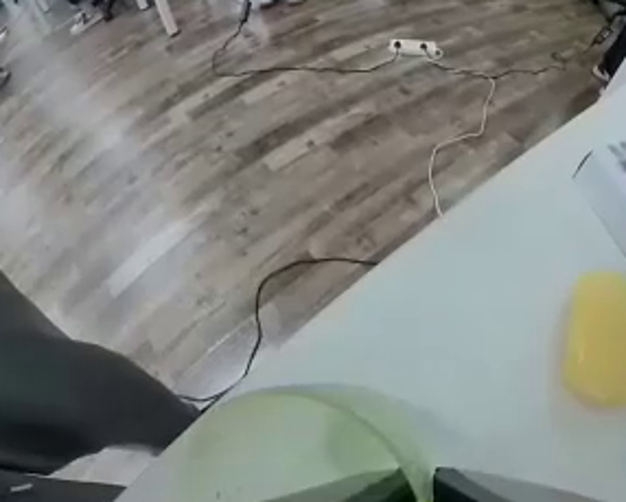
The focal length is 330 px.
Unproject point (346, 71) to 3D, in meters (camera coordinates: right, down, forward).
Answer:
(0.118, -0.836, 1.517)

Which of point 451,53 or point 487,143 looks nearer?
point 487,143

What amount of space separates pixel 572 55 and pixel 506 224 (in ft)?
7.146

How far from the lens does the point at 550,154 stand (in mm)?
234

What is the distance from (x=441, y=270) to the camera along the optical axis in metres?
0.202

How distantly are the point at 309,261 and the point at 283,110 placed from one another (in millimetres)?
721

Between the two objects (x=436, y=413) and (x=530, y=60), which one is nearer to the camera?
(x=436, y=413)

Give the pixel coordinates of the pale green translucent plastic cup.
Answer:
(268, 452)

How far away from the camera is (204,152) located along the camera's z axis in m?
1.397

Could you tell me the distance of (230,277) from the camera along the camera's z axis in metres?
1.123

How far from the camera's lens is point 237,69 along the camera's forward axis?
5.372 feet

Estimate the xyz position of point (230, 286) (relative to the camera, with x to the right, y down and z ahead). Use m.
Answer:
(-0.266, 0.108, 1.109)

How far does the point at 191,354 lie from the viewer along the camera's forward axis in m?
1.033

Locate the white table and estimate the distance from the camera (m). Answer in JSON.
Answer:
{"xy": [465, 270], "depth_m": 0.198}

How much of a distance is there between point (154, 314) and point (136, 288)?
0.429 feet

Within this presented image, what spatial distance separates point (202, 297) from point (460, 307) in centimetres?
103.3

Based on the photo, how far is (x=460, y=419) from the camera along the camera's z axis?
157 mm

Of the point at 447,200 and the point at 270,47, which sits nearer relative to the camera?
the point at 447,200

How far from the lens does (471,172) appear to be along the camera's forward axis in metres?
1.166
